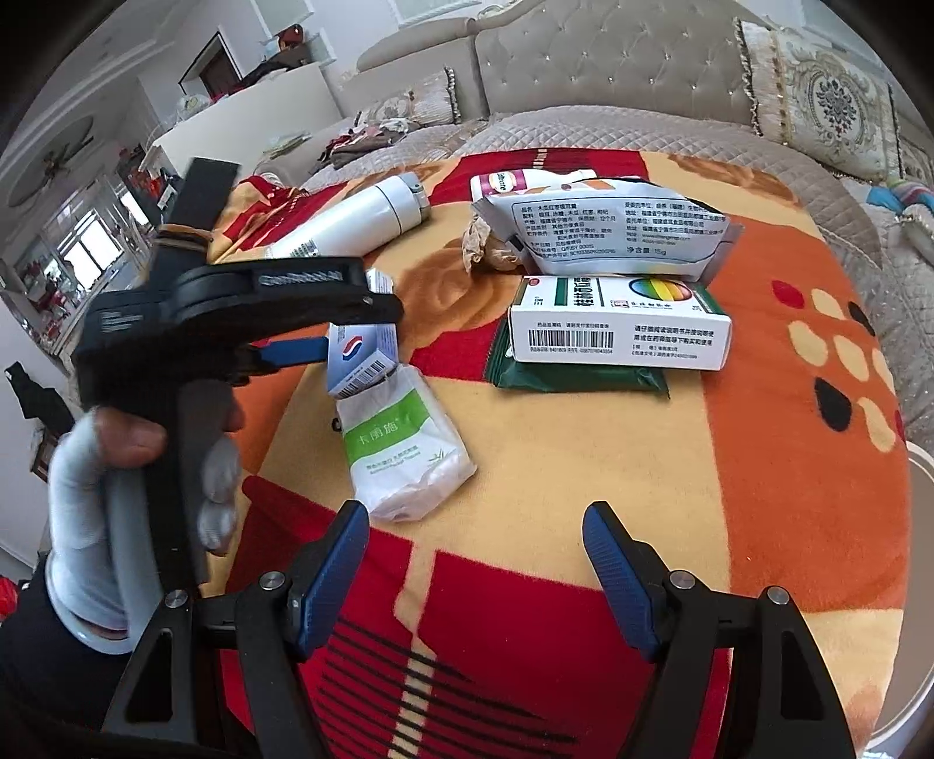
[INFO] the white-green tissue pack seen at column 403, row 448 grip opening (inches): 2.1
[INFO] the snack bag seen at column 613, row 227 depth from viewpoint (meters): 0.144
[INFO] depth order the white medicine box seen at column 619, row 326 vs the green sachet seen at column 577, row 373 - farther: green sachet
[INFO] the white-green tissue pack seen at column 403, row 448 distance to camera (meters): 0.160
